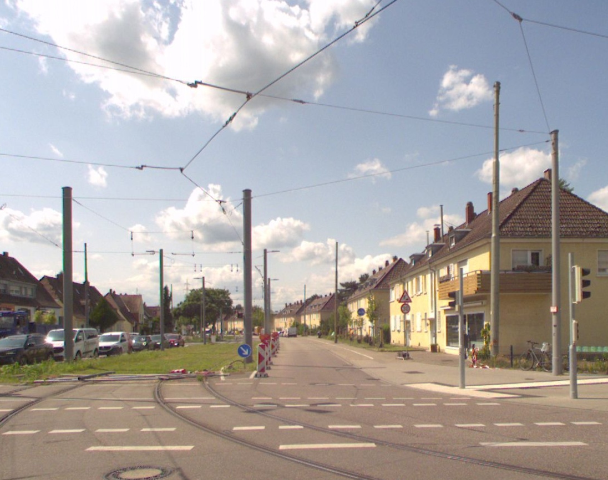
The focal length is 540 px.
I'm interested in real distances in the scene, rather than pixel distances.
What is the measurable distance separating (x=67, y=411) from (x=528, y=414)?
9108mm

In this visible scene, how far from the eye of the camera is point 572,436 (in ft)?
23.9

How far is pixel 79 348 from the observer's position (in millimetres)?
30768

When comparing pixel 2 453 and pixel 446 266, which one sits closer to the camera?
pixel 2 453

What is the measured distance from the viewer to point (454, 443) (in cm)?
684

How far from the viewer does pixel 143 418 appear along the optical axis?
957 cm

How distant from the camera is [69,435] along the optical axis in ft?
26.3

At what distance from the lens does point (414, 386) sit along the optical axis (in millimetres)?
15863

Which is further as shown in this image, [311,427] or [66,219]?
[66,219]

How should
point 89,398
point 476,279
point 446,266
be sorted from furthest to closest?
point 446,266, point 476,279, point 89,398

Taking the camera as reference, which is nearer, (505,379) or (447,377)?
(505,379)

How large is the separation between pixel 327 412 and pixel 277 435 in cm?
259

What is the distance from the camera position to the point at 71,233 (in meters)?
27.1

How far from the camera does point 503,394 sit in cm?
1288

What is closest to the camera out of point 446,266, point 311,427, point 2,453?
point 2,453

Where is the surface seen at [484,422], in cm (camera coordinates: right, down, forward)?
(308, 306, 864)

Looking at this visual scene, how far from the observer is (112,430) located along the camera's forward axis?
27.2 ft

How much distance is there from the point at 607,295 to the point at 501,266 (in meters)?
6.00

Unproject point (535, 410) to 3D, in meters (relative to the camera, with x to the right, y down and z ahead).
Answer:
(4.71, 3.40, 10.26)

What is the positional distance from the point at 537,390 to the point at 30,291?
6453 centimetres

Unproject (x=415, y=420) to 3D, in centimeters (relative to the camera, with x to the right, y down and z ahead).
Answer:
(199, 315, 907)

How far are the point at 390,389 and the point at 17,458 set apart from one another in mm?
10431

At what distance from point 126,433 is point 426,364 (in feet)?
63.2
